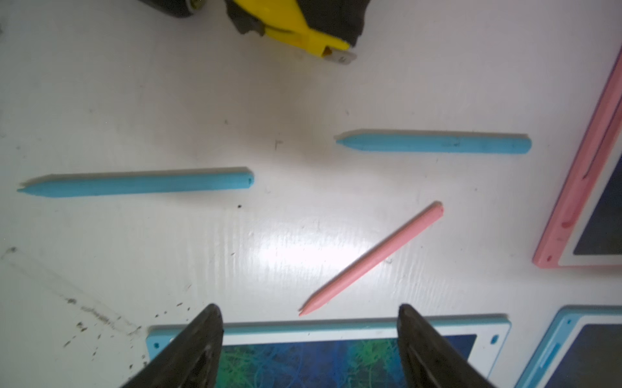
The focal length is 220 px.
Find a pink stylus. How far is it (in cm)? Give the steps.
Pixel: (428, 217)
Opposite edges: (299, 313), (442, 206)
Apparent size = √((442 - 299)² + (313 - 206)²) = 179 px
Real size ≈ 12.2 cm
Depth = focal length · real size / apparent size = 220 · 12.2 / 179 = 15.0 cm
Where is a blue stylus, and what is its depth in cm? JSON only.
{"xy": [366, 142], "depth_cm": 12.3}
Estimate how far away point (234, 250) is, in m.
0.140
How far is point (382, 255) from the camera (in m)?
0.150
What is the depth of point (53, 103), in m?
0.106
